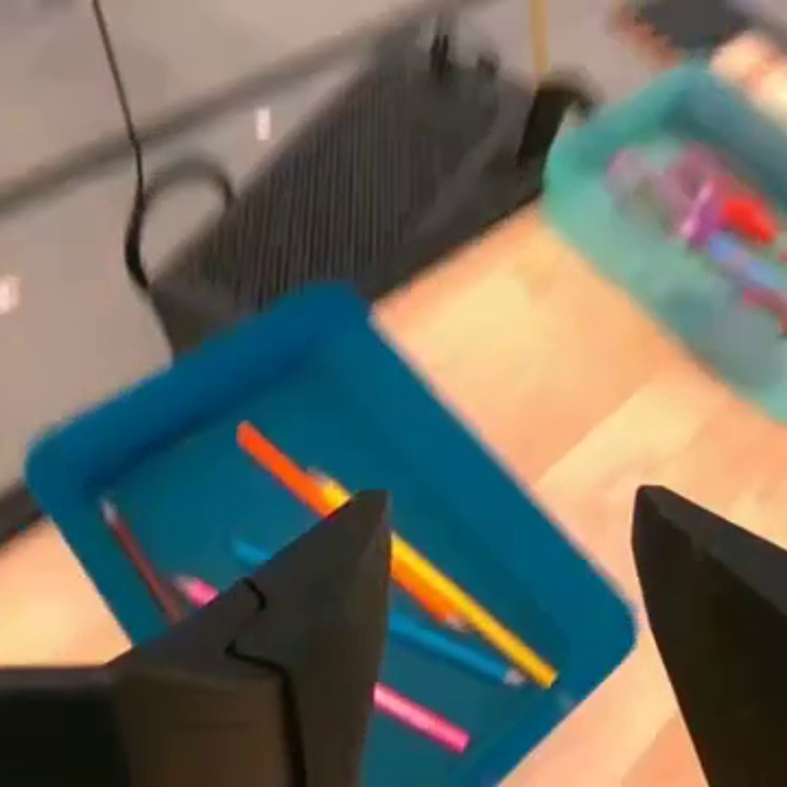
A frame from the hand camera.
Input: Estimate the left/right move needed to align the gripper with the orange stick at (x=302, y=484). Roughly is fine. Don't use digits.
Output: left ten centimetres
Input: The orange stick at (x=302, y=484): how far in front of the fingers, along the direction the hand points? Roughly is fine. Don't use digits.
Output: twenty-seven centimetres
